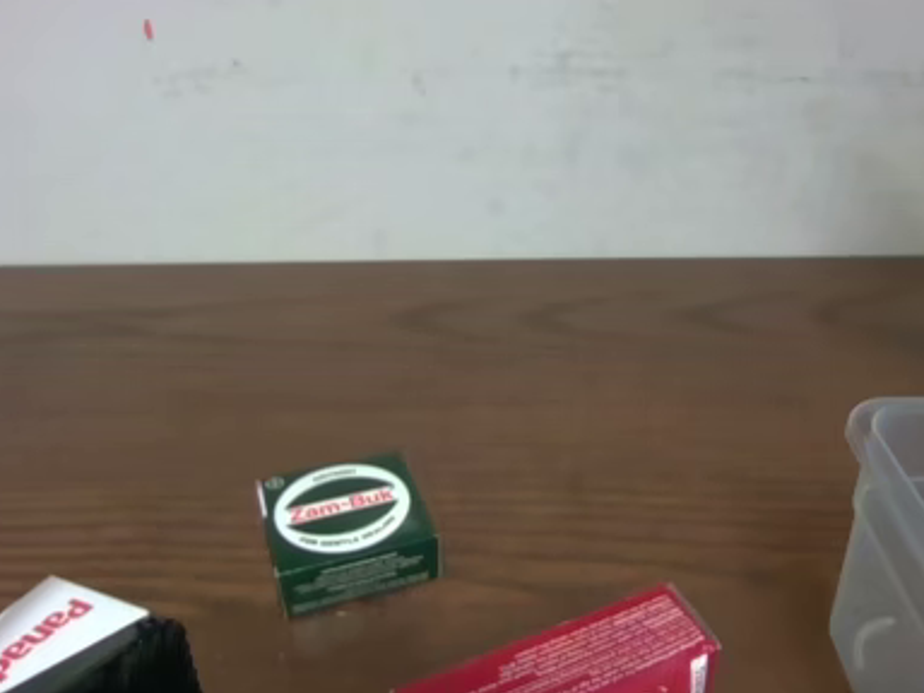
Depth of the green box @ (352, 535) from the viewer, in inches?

12.3

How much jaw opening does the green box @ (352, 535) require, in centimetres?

6.3

